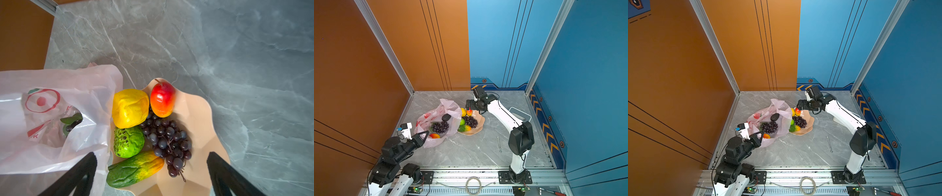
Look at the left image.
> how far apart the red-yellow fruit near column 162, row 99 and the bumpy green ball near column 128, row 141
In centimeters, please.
Around 10.6 cm, point to point.
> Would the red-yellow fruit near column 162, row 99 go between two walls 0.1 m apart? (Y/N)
Y.
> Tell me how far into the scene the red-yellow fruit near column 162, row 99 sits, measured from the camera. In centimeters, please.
19.6 cm from the camera.
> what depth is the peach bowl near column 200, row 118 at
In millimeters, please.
About 215 mm from the camera.
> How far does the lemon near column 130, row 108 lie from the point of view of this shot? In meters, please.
0.186 m.
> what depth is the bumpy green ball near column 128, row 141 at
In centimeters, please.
Roughly 21.8 cm from the viewpoint.
